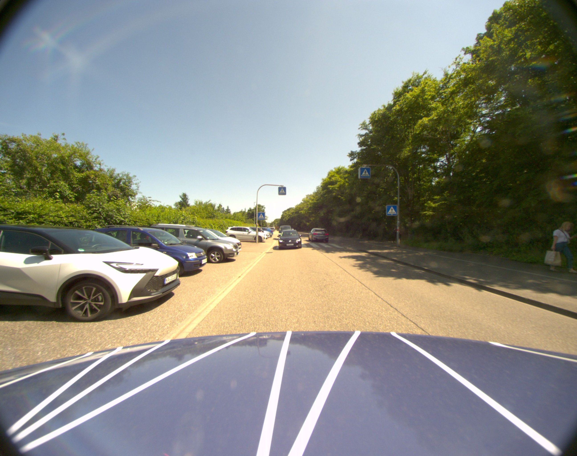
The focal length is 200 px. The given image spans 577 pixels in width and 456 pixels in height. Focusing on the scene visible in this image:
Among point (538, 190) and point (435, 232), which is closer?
point (538, 190)

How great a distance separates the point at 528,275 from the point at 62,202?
2117 centimetres

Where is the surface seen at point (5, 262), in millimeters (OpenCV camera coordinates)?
(-4828, 547, 3444)

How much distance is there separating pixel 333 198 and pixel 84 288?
34.5 m

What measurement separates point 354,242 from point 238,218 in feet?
83.2

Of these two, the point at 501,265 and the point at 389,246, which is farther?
the point at 389,246

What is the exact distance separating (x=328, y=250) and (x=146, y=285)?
43.2 feet

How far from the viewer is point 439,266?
27.9 ft

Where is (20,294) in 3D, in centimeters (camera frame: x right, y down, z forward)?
(-418, 100, 315)

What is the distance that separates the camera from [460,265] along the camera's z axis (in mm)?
8645

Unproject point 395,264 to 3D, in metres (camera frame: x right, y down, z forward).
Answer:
(5.07, 1.66, 9.71)

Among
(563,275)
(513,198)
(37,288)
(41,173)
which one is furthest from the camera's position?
(41,173)

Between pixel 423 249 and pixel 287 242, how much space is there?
9333 mm

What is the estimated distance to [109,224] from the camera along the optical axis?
30.5 feet

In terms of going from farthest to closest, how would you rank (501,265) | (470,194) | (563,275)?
(470,194) → (501,265) → (563,275)

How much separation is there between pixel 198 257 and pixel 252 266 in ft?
9.43

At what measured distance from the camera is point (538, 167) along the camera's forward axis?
9.01 metres

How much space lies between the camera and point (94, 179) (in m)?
11.3

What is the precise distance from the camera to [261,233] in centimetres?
2225

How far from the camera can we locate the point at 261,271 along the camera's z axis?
27.2 feet

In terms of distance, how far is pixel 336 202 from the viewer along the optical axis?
34944mm

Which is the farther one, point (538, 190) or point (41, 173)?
point (41, 173)

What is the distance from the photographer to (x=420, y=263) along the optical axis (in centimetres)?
931
